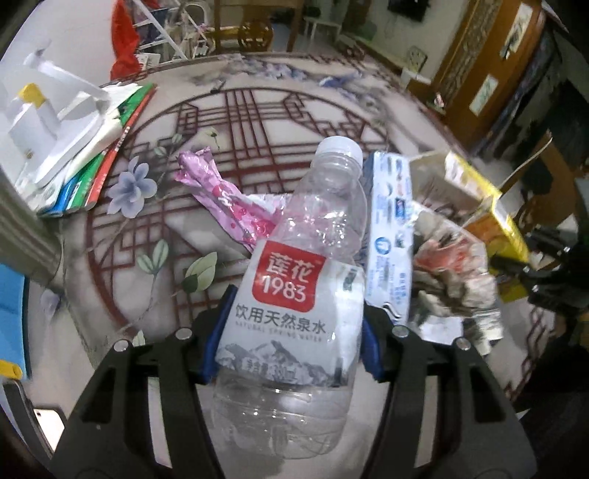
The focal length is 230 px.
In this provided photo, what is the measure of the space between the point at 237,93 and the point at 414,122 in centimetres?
34.9

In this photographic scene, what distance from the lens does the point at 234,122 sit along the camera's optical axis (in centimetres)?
28.8

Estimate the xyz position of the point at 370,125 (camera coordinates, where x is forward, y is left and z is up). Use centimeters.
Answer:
(33.5, -13.0, 17.7)

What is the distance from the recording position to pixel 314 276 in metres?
0.09

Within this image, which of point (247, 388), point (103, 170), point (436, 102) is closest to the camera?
point (247, 388)

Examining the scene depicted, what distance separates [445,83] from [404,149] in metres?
2.53

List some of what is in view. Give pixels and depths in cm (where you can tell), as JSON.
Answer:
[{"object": "empty clear water bottle", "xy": [295, 295]}, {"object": "white desk lamp", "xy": [48, 122]}, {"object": "round table", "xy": [147, 280], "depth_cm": 17.1}, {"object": "pink wrapper", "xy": [225, 199]}]

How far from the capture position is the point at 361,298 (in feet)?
0.31

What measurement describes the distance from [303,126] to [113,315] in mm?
328

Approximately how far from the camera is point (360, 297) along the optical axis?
0.305ft

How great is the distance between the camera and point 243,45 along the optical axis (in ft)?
2.60

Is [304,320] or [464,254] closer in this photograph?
[304,320]

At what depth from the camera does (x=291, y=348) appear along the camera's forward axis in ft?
0.24

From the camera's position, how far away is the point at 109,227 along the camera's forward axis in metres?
0.19

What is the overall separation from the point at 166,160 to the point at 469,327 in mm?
393

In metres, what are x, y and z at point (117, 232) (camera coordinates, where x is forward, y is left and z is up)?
(0.186, 0.184, -0.001)

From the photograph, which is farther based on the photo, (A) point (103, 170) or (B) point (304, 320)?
(A) point (103, 170)

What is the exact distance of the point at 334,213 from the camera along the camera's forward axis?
10.7 centimetres
